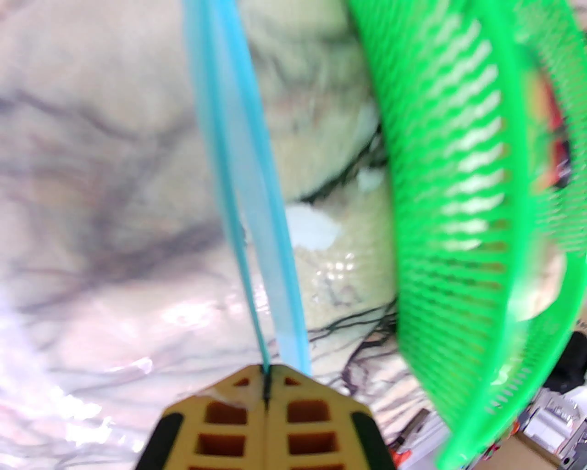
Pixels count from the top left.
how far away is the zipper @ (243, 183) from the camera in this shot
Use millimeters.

129 millimeters from the camera.

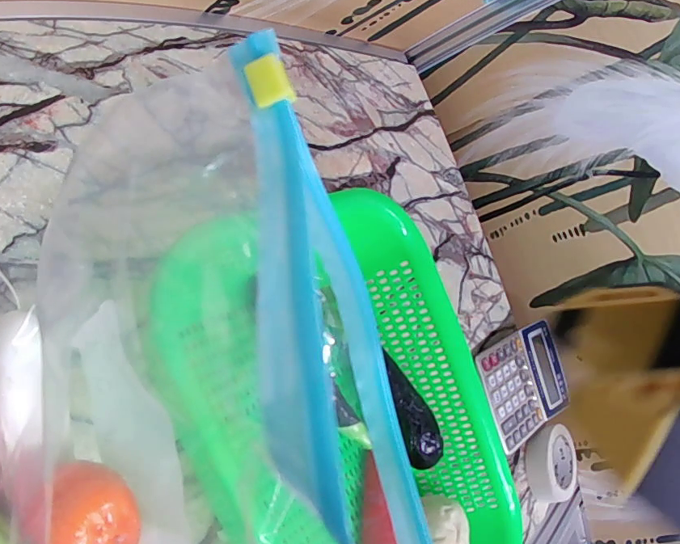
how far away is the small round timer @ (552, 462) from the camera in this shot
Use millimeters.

667 millimeters from the camera.

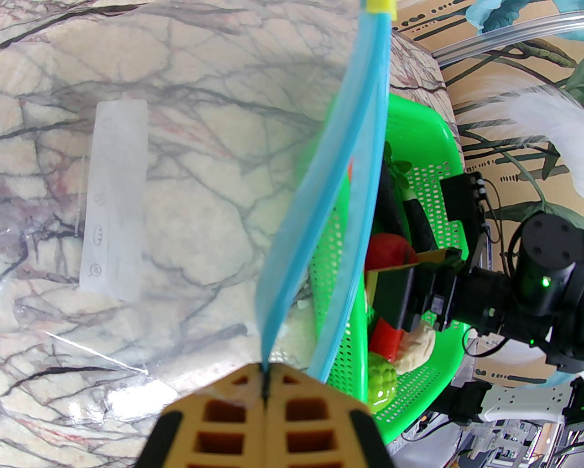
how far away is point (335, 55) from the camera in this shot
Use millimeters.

370 millimeters from the camera.

